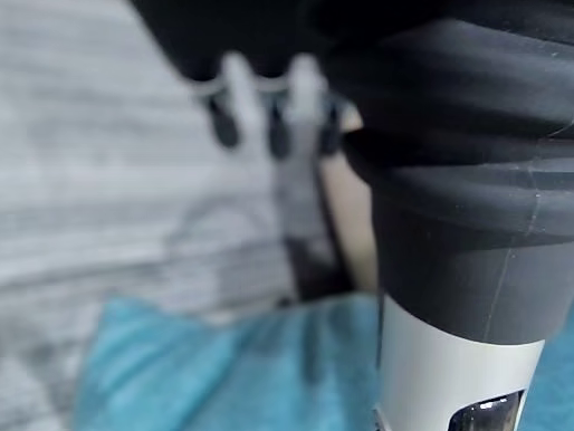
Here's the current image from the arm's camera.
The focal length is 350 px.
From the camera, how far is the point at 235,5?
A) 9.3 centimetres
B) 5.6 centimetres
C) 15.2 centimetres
A
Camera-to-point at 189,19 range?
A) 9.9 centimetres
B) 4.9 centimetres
A
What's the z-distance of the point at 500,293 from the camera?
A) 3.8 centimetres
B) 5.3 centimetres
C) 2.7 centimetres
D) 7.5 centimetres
D
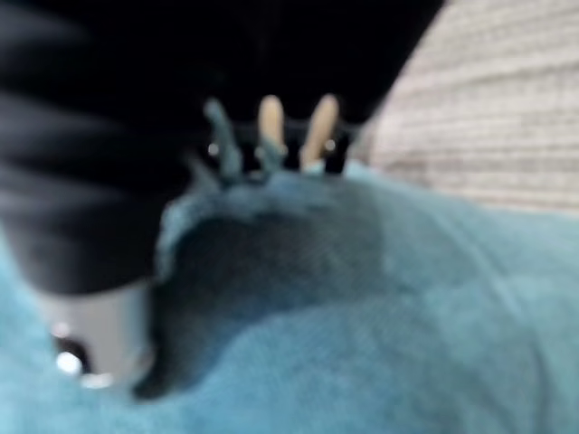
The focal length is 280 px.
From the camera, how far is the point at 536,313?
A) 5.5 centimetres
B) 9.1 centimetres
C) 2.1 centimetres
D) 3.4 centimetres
B
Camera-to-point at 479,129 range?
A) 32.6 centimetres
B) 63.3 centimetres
A
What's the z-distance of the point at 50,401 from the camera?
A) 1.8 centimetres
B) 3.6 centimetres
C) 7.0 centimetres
C
